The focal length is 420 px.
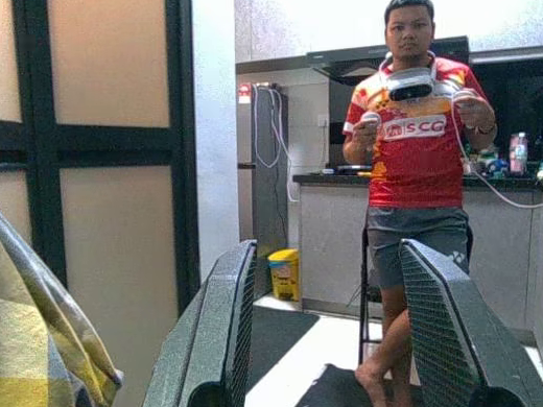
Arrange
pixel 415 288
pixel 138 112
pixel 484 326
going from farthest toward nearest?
pixel 138 112 → pixel 415 288 → pixel 484 326

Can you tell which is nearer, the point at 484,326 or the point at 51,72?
the point at 484,326

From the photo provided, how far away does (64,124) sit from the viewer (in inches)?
31.21

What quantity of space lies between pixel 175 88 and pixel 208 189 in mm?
261

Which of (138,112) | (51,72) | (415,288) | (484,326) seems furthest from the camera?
(138,112)

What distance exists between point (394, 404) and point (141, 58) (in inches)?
47.15

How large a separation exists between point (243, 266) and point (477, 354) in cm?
5.0

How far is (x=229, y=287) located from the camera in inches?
3.42

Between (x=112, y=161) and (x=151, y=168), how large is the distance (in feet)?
0.325

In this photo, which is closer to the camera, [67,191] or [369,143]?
[67,191]

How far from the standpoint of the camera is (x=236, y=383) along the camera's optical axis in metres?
0.077

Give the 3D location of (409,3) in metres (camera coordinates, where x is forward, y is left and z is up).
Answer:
(1.196, -0.401, 0.580)

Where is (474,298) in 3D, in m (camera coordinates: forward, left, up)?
(0.081, -0.040, -0.019)

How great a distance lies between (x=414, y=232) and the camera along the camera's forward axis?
1246 millimetres

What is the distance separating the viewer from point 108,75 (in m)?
0.860

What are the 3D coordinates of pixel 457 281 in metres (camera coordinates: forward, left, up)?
(0.085, -0.038, -0.016)

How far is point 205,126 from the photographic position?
1073mm

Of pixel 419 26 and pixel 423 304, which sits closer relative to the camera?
pixel 423 304

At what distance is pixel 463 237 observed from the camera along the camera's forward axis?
1213 millimetres

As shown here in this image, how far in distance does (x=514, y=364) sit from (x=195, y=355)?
53mm

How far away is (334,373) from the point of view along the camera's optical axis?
158.2 cm

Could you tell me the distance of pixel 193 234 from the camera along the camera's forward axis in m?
1.025

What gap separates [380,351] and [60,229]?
977 millimetres
